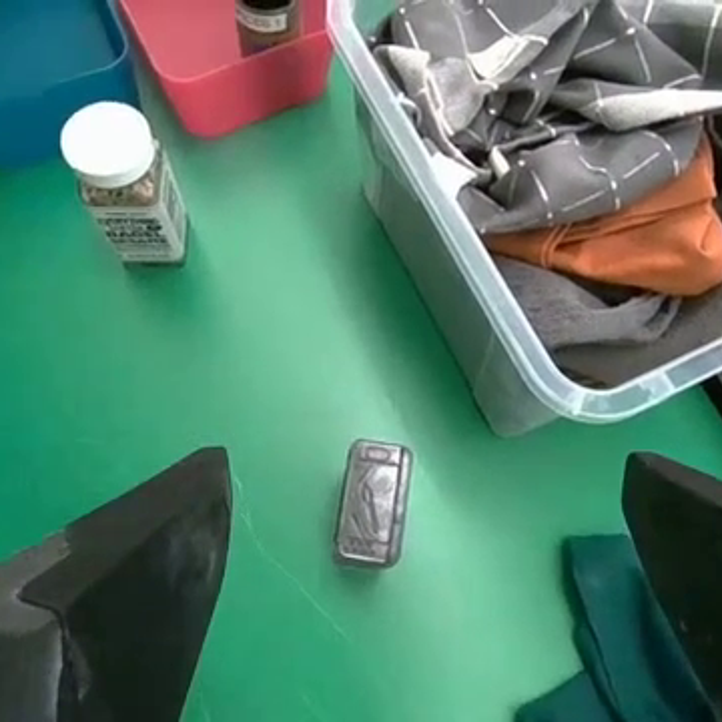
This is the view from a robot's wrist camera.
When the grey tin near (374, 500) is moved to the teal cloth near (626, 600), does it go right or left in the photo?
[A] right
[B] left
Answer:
[A] right
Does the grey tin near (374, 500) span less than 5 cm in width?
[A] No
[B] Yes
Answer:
[B] Yes
